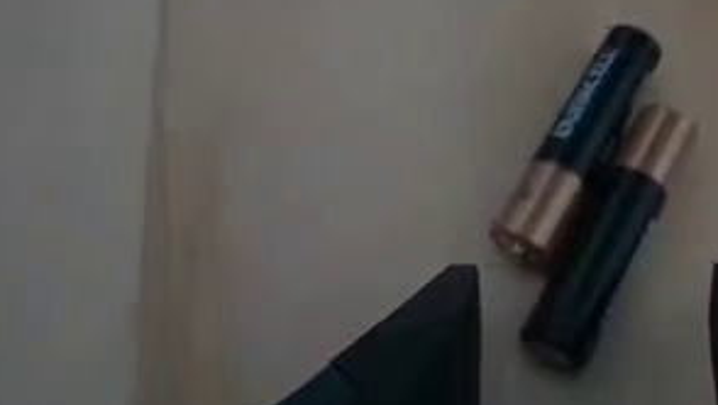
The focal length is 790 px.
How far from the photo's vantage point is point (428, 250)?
0.400 ft

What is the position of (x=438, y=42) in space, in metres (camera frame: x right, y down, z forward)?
(0.014, -0.028, 0.138)

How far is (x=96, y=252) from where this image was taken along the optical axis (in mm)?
127

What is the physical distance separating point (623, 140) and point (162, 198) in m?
0.072

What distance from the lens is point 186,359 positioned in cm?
11.9

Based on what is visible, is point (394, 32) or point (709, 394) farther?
point (394, 32)

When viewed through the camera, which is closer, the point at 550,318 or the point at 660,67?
the point at 550,318

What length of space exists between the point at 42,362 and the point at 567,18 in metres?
0.099

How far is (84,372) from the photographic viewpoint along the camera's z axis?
0.393 feet

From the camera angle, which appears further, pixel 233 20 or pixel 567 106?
pixel 233 20

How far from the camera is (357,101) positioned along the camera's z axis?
134 mm

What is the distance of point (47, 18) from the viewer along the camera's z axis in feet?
0.482

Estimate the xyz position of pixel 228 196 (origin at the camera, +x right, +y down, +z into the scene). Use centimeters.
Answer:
(-1.9, -0.1, 12.9)

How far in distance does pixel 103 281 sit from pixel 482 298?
55mm

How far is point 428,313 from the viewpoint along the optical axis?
89 millimetres

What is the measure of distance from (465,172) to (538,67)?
2.4 cm

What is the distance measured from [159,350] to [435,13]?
0.071 m

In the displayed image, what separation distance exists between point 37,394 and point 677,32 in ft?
0.379

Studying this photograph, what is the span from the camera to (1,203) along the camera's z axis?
0.435 ft

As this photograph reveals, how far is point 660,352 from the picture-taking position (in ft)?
0.365

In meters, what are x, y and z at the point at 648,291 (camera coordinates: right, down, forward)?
(0.044, 0.014, 0.115)
